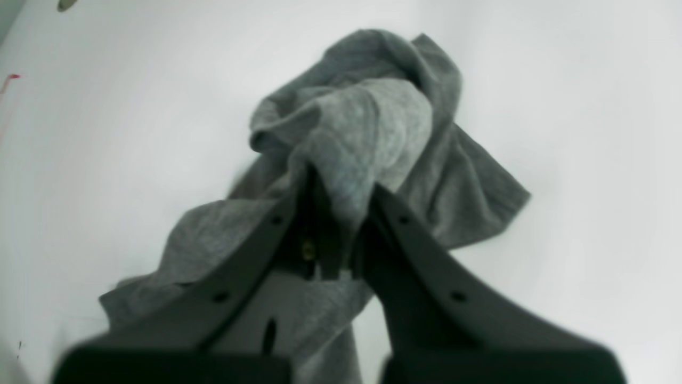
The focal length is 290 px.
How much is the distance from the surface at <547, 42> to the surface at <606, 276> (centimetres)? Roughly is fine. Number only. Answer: 19
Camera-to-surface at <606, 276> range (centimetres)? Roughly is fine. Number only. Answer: 19
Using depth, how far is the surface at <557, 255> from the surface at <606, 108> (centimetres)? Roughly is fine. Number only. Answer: 12
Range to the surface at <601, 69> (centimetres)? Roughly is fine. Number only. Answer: 22
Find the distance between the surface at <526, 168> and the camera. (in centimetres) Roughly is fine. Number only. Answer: 22
